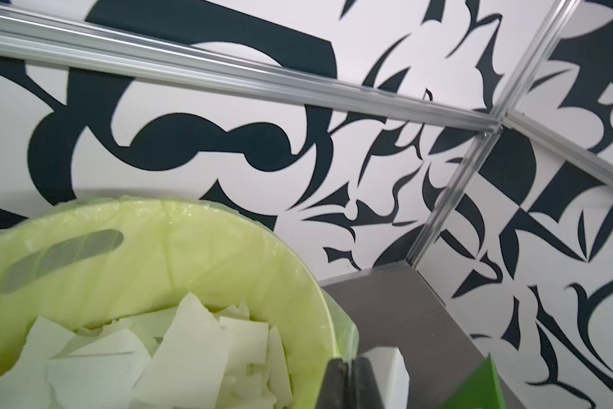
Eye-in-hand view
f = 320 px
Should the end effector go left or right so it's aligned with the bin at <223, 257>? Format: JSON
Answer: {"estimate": "left"}
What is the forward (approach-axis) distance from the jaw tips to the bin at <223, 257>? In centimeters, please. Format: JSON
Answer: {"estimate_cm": 21.6}
